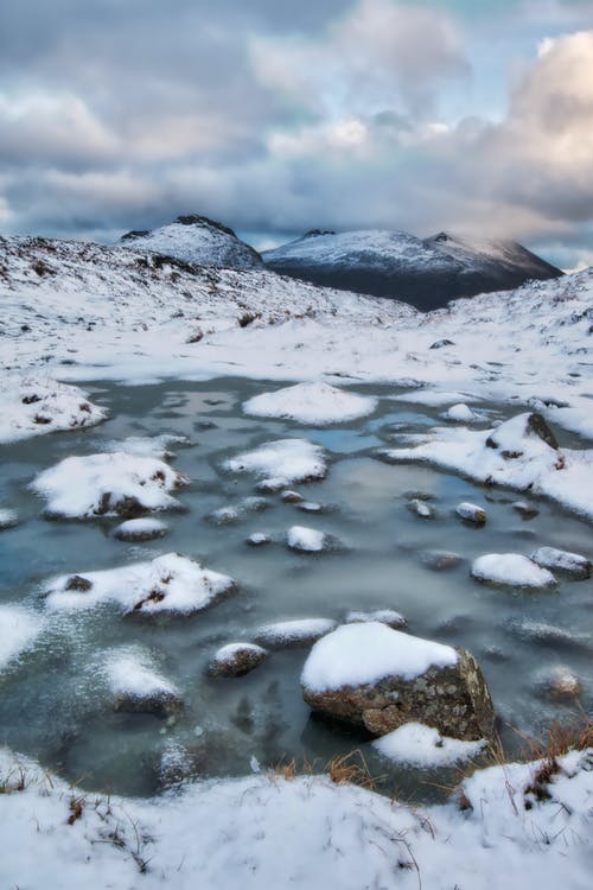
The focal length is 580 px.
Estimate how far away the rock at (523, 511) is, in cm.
803.9
